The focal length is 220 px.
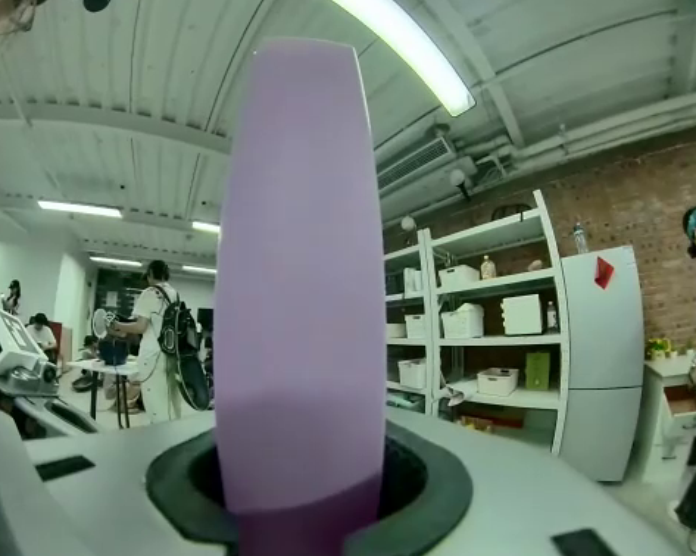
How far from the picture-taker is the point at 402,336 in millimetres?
2370

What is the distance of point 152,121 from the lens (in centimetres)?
130.8

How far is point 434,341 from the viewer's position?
185.6 cm

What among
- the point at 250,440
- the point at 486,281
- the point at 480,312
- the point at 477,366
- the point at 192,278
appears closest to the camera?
the point at 250,440

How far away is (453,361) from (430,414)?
0.705 m

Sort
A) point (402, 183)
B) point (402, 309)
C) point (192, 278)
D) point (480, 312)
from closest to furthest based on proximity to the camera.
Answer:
1. point (480, 312)
2. point (402, 183)
3. point (402, 309)
4. point (192, 278)

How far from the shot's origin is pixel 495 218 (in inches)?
65.05

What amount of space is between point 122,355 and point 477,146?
147.89 inches

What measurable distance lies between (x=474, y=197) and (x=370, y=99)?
1578mm

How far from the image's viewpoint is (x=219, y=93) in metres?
1.343

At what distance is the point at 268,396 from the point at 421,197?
9.578 ft

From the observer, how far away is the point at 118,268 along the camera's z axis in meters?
4.017

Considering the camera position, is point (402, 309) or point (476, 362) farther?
point (402, 309)

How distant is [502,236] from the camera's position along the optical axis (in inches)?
71.20

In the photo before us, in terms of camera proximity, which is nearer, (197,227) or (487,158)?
(487,158)

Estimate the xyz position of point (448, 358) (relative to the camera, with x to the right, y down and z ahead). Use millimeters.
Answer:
(1109, 853, 2293)

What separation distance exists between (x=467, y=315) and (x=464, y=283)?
0.870 feet

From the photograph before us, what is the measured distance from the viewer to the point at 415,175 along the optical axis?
7.466 ft

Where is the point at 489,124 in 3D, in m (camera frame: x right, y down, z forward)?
(1.421, -1.493, 1.823)

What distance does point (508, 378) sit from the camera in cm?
142.1

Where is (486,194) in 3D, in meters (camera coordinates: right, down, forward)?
(1.573, -0.935, 2.315)

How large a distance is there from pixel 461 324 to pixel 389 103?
6.387ft

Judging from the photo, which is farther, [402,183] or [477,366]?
[402,183]
